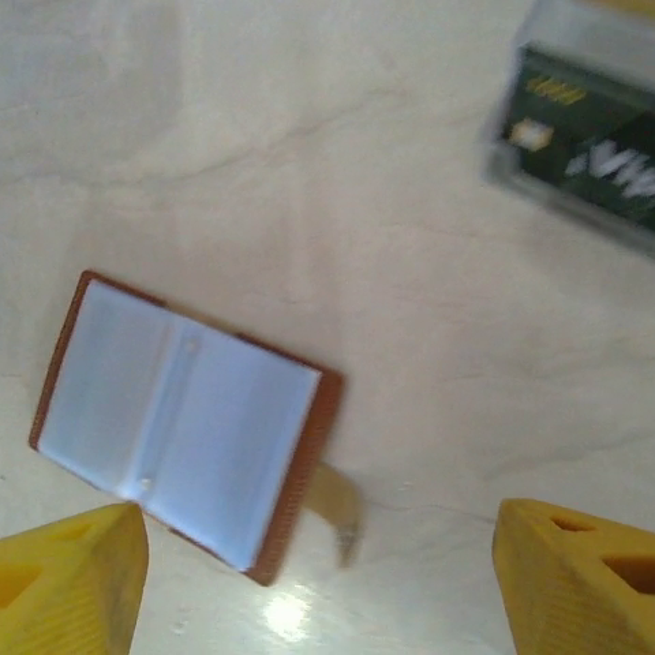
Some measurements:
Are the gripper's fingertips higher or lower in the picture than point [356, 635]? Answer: In the picture, the gripper's fingertips appear higher than point [356, 635].
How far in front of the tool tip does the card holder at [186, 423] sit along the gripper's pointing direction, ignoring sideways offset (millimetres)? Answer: 140 mm in the pointing direction.
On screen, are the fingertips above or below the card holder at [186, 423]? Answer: The fingertips appear below the card holder at [186, 423] in the picture.
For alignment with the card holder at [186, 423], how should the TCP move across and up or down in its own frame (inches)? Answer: Shift 2.4 in to the left and 3.1 in down.
